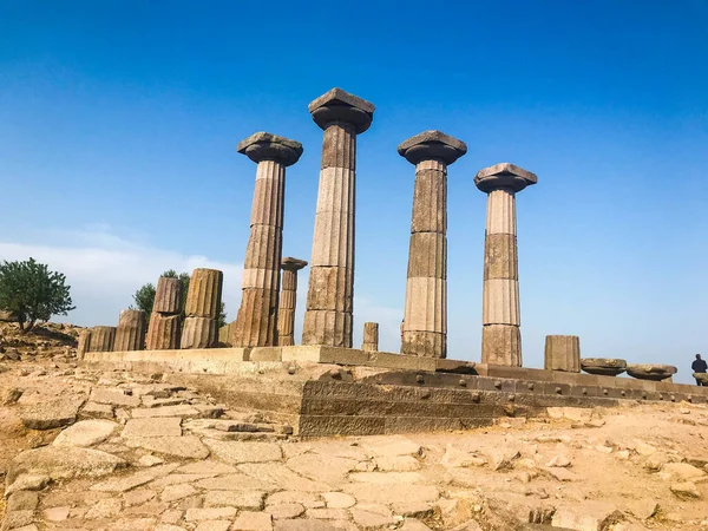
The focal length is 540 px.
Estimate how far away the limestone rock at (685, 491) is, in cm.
481.6
